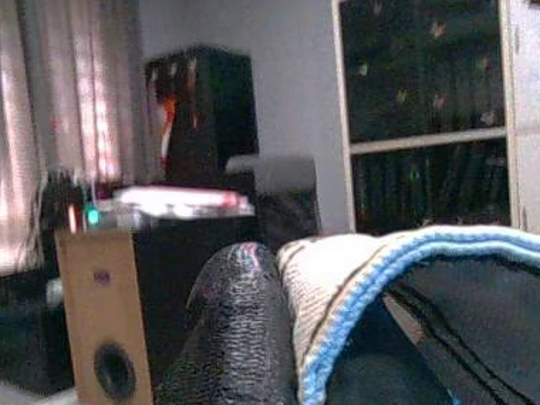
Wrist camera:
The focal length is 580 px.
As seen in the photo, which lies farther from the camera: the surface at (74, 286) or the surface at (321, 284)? the surface at (74, 286)
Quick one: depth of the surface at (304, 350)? roughly 6.3 centimetres
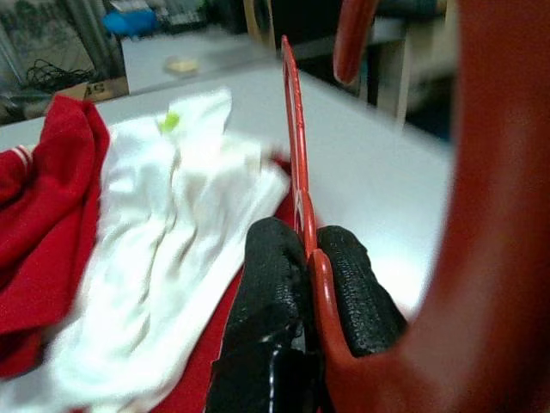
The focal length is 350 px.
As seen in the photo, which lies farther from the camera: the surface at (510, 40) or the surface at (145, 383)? the surface at (145, 383)
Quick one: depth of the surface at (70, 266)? roughly 24.0 centimetres
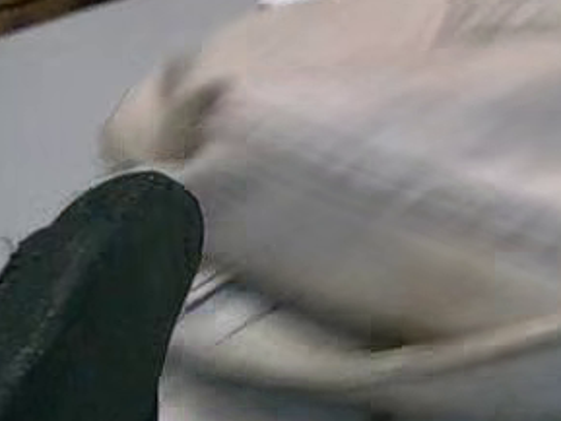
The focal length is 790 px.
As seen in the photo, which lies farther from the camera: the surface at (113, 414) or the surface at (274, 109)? the surface at (274, 109)
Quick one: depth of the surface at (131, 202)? roughly 8.8 centimetres
